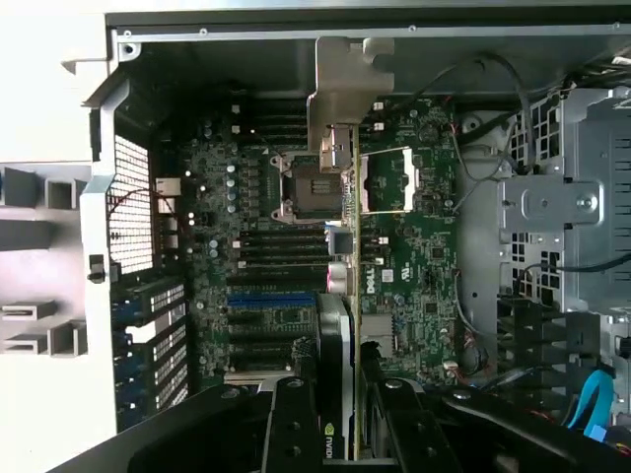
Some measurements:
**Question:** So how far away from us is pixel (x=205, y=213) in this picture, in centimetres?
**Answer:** 39 centimetres

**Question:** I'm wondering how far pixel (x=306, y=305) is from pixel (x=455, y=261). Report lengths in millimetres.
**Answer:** 165 millimetres

